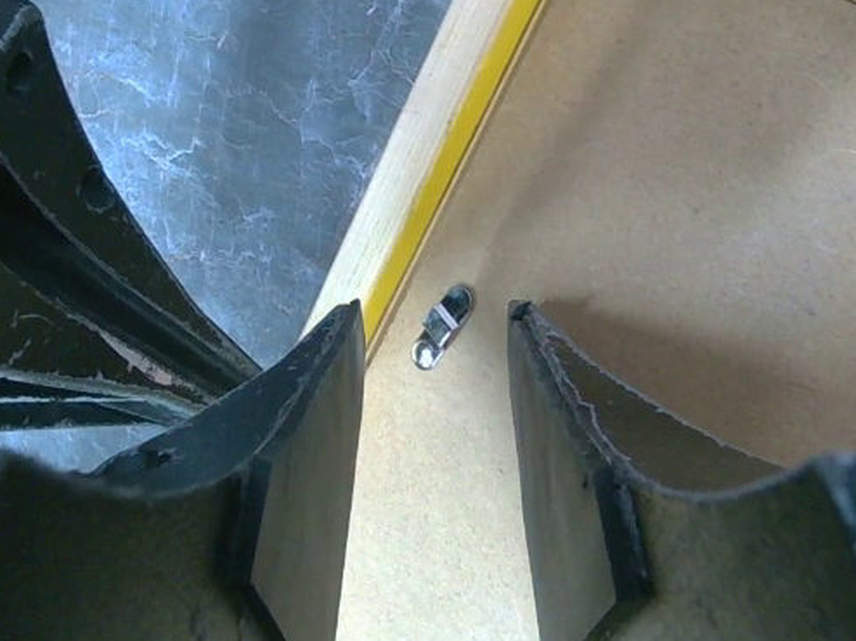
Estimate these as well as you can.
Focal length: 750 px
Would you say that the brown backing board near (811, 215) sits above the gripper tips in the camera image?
Yes
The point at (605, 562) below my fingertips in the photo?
Yes
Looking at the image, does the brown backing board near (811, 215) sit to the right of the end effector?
Yes
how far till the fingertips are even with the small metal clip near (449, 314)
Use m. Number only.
0.01
